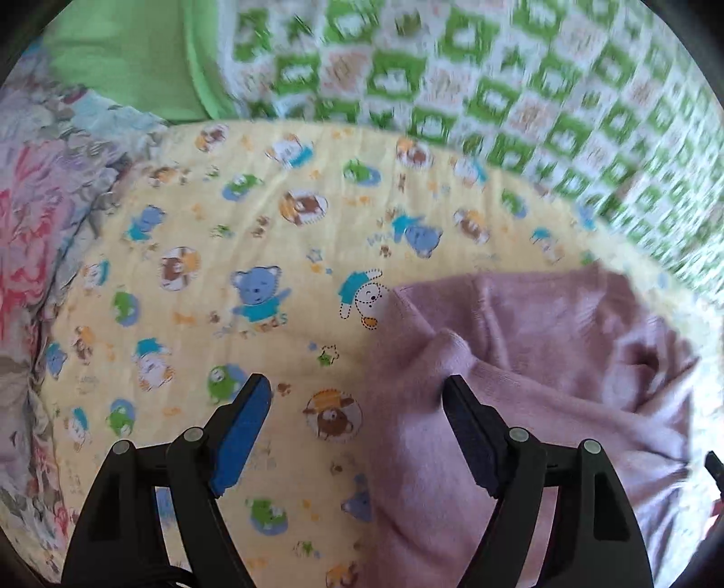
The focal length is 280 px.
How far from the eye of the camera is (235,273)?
157 millimetres

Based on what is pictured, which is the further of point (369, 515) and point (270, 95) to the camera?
point (270, 95)

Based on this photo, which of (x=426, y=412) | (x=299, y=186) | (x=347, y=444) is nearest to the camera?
(x=426, y=412)

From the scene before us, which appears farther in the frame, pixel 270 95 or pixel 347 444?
pixel 270 95

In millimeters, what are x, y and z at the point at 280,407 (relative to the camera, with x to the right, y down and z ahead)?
(-42, 56, 143)

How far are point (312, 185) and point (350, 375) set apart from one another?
12.8cm

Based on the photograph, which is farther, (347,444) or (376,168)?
(376,168)

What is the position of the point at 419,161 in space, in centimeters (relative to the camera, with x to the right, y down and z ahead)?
(4.9, -11.3, 19.4)

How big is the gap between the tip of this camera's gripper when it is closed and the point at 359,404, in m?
0.025

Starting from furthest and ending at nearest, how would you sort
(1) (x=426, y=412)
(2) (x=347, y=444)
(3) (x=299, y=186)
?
(3) (x=299, y=186) > (2) (x=347, y=444) > (1) (x=426, y=412)

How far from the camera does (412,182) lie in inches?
7.40

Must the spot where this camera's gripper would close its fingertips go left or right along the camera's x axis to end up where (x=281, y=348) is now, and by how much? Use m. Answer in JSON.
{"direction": "left", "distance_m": 0.042}

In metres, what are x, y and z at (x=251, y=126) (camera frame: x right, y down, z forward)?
(-0.092, -0.155, 0.193)

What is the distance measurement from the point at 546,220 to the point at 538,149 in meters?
0.068

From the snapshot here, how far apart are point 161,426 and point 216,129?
244mm

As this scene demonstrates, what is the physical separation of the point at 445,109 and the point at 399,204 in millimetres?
103

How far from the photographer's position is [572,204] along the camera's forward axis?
0.202m

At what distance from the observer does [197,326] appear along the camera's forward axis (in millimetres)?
148

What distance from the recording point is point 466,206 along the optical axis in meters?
0.188

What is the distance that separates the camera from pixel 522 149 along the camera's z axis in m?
0.191

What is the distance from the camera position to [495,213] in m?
0.191

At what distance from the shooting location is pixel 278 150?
18.7cm

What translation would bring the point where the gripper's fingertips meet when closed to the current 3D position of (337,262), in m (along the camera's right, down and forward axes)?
(-0.011, -0.061, 0.034)

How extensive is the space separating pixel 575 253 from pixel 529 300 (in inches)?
3.82

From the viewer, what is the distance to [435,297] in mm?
156

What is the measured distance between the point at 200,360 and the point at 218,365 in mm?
13

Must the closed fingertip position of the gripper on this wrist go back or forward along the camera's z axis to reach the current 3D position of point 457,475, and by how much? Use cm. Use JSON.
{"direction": "back", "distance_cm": 2.3}
